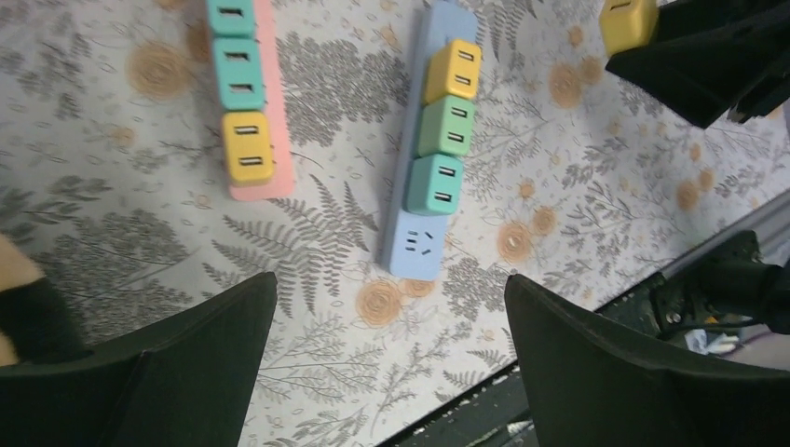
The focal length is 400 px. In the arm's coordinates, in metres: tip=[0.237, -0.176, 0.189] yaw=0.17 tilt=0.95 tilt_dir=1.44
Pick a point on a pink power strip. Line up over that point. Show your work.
Pink power strip: pixel (275, 102)
Going straight down, the gripper lands at: (307, 255)
Gap right in the picture ≈ -0.028 m
Gap up in the picture ≈ 0.108 m
Picture right, in the arm's axes = (cos(yaw), sin(yaw)) = (cos(0.17), sin(0.17)) = (0.986, 0.169)
Picture up, in the arm's axes = (-sin(yaw), cos(yaw)) = (-0.169, 0.986)
Move = gap right × picture right + gap up × picture up = -0.028 × (0.986, 0.169) + 0.108 × (-0.169, 0.986) = (-0.046, 0.102) m
Target = tip + move = (0.237, -0.176) + (-0.046, 0.102) = (0.191, -0.074) m
Length of the move = √((-0.046)² + 0.102²) = 0.112 m
Lined up before moving (within 0.02 m)? 0.112 ≥ 0.02, so no
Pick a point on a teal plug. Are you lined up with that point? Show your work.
Teal plug: pixel (437, 169)
Going straight down, the gripper lands at: (307, 255)
Gap right in the picture ≈ 0.075 m
Gap up in the picture ≈ 0.061 m
Picture right, in the arm's axes = (cos(yaw), sin(yaw)) = (cos(0.17), sin(0.17)) = (0.986, 0.169)
Picture up, in the arm's axes = (-sin(yaw), cos(yaw)) = (-0.169, 0.986)
Move = gap right × picture right + gap up × picture up = 0.075 × (0.986, 0.169) + 0.061 × (-0.169, 0.986) = (0.064, 0.073) m
Target = tip + move = (0.237, -0.176) + (0.064, 0.073) = (0.301, -0.103) m
Length of the move = √(0.064² + 0.073²) = 0.097 m
Lined up (within 0.02 m)? 0.097 ≥ 0.02, so no
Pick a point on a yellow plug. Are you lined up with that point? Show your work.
Yellow plug: pixel (245, 125)
Going straight down, the gripper lands at: (307, 255)
Gap right in the picture ≈ -0.048 m
Gap up in the picture ≈ 0.079 m
Picture right, in the arm's axes = (cos(yaw), sin(yaw)) = (cos(0.17), sin(0.17)) = (0.986, 0.169)
Picture up, in the arm's axes = (-sin(yaw), cos(yaw)) = (-0.169, 0.986)
Move = gap right × picture right + gap up × picture up = -0.048 × (0.986, 0.169) + 0.079 × (-0.169, 0.986) = (-0.061, 0.070) m
Target = tip + move = (0.237, -0.176) + (-0.061, 0.070) = (0.176, -0.106) m
Length of the move = √((-0.061)² + 0.070²) = 0.093 m
Lined up (within 0.02 m)? 0.093 ≥ 0.02, so no
